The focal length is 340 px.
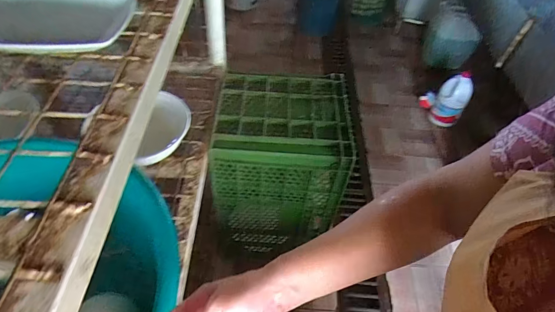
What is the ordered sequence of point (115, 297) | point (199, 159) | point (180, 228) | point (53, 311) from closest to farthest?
point (53, 311) → point (115, 297) → point (180, 228) → point (199, 159)

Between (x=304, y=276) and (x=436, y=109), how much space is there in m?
1.586

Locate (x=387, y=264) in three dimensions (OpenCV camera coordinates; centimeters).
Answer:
(12.0, 11.9, 37.6)

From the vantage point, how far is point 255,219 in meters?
1.094

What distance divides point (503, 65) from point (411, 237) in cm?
114.0

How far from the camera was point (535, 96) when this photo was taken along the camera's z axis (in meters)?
1.335

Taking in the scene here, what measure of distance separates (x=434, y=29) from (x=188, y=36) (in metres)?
1.306

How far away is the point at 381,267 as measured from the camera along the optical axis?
1.231 feet

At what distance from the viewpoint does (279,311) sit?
0.361 m

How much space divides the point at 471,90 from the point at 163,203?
1.611m

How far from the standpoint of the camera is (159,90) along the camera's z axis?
825 millimetres

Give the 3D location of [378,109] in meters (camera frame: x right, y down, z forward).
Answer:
(0.537, -0.247, 1.827)

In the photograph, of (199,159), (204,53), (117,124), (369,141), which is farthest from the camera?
(369,141)

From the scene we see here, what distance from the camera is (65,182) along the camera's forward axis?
302 millimetres

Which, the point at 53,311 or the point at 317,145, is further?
the point at 317,145

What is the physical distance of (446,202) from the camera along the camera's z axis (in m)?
0.364

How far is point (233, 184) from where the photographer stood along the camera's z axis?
0.956 meters

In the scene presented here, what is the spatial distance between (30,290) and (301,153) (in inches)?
25.98

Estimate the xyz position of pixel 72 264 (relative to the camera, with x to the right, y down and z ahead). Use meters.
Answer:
(-0.156, 0.082, 0.262)

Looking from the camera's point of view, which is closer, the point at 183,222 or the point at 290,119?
the point at 183,222

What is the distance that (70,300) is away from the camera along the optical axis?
0.846 ft

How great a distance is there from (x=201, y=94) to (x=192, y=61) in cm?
10.9

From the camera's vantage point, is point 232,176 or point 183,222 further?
point 232,176
